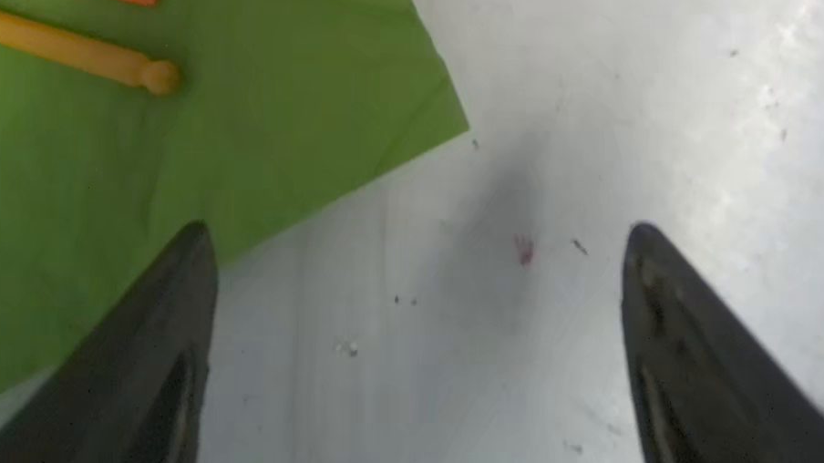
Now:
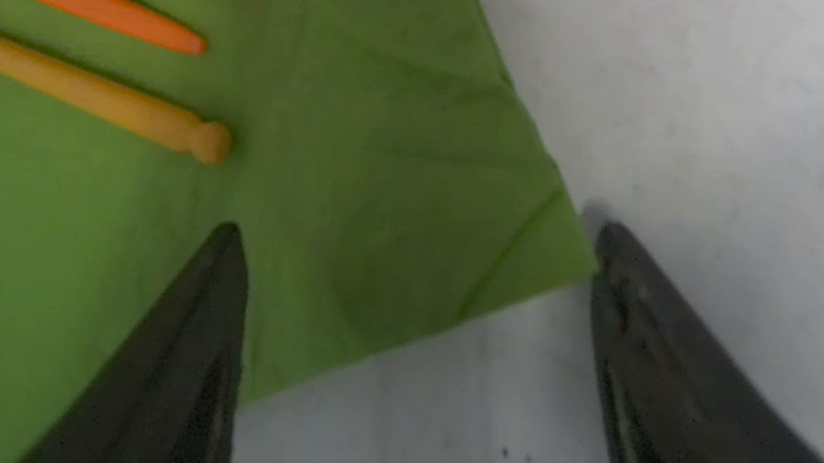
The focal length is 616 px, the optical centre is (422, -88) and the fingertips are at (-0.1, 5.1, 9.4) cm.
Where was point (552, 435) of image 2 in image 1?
[433, 283]
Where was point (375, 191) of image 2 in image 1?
[313, 98]
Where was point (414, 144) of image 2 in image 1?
[339, 62]
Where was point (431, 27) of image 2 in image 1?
out of view
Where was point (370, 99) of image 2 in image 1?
[304, 33]
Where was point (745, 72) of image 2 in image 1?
[569, 7]
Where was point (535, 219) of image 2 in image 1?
[429, 99]
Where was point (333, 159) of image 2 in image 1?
[275, 79]
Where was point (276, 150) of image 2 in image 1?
[221, 78]
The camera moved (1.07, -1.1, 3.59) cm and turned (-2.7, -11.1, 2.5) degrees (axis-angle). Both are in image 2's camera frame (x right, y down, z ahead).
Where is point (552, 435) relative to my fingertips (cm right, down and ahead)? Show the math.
Same point in image 1: (433, 283)
Lens distortion: small
With the camera's turn undone = (433, 283) rotated by (2.7, 11.1, -2.5) degrees = (568, 250)
Shift in y = 250 - 435 = -185 px
Pixels from centre = 250 - (-88) = 338 px
Depth = (focal length * move down - pixels from centre * move ahead) / shift = (616 * (-1.1) - 338 * 3.59) / (-185) = (-677.6 - 1213.42) / (-185) = -1891.02 / (-185) = 10.2 cm
Right of the camera ≈ 2.2 cm
Down from the camera ≈ 8.1 cm
From the fingertips = (right, down, depth) - fingertips = (2.2, 8.1, 10.2) - (-0.1, 5.1, 9.4) = (2.3, 3.0, 0.8) cm
Between the fingers? no
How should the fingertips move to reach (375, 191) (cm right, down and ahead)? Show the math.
Same point in image 1: (313, 98)
Lens distortion: small
With the camera's turn undone = (313, 98) rotated by (2.7, 11.1, -2.5) degrees = (441, 66)
Shift in y = 66 - 191 = -125 px
Pixels from centre = 66 - (-88) = 154 px
Depth = (focal length * move down - pixels from centre * move ahead) / shift = (616 * (-1.1) - 154 * 3.59) / (-125) = (-677.6 - 552.86) / (-125) = -1230.46 / (-125) = 9.8 cm
Right of the camera ≈ -0.7 cm
Down from the camera ≈ 4.2 cm
From the fingertips = (right, down, depth) - fingertips = (-0.7, 4.2, 9.8) - (-0.1, 5.1, 9.4) = (-0.6, -0.9, 0.4) cm
Between the fingers? maybe
